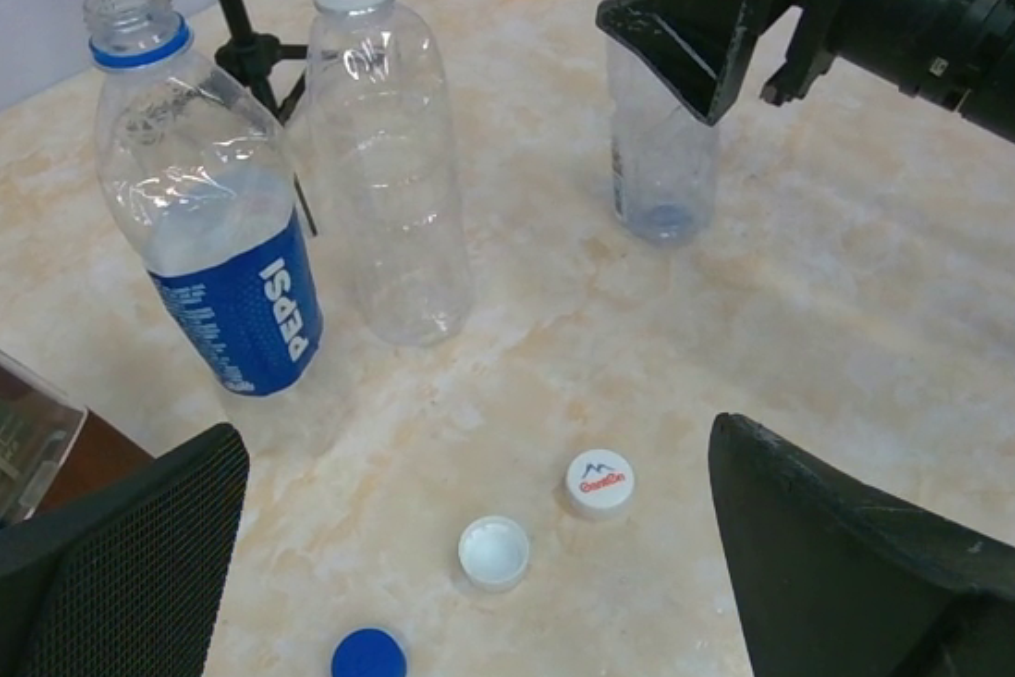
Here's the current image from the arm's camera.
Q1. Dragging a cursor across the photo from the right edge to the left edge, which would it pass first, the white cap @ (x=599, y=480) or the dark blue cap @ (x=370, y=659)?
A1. the white cap

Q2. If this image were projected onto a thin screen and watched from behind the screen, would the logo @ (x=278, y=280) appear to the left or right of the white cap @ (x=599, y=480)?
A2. right

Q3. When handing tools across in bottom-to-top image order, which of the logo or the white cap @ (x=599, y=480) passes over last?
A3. the logo

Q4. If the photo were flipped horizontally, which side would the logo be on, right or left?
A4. right

